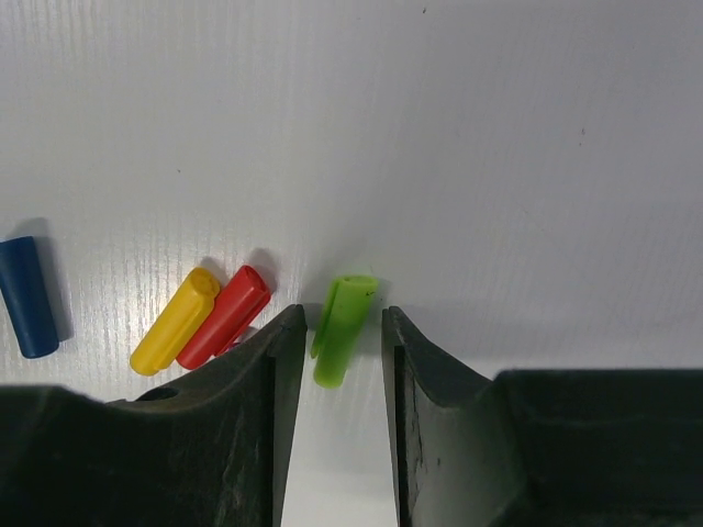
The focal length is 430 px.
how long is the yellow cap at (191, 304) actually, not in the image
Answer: 4 centimetres.
